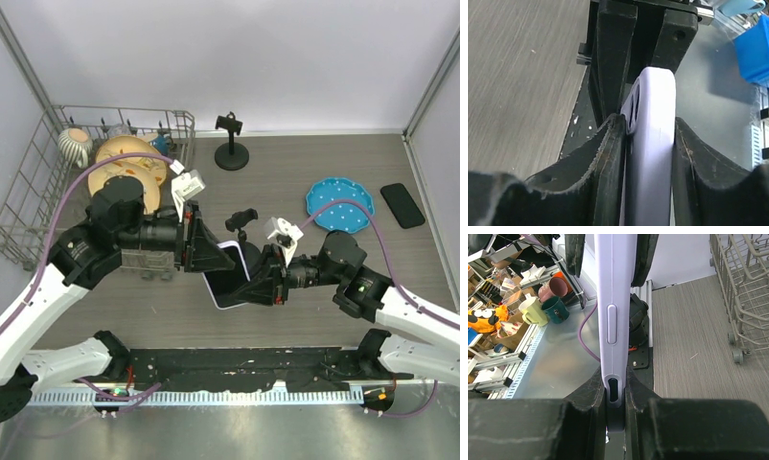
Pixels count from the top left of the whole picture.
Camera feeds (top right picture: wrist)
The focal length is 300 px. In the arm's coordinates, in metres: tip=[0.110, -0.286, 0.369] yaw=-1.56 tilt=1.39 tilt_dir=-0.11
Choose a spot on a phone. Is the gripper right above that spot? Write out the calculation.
Phone: at (650, 147)
Going straight down, the gripper lands at: (503, 192)
Error right in the image ~ -0.018 m, after correcting for the viewing angle (in raw pixels, the point is right of the landing spot)
Error up in the image ~ -0.025 m, after correcting for the viewing angle (in raw pixels, the point is above the landing spot)
Image right, in the arm's axes = (cos(yaw), sin(yaw)) = (cos(-1.56), sin(-1.56)) = (0.011, -1.000)
Image up, in the arm's axes = (-sin(yaw), cos(yaw)) = (1.000, 0.011)
Move = error right * image right + error up * image up = -0.018 * (0.011, -1.000) + (-0.025) * (1.000, 0.011) = (-0.025, 0.018) m
Goal = tip + move = (0.110, -0.286) + (-0.025, 0.018) = (0.085, -0.268) m
Distance to move = sqrt((-0.025)**2 + 0.018**2) = 0.031 m
Lined up (within 0.02 m)? 0.031 >= 0.02, so no
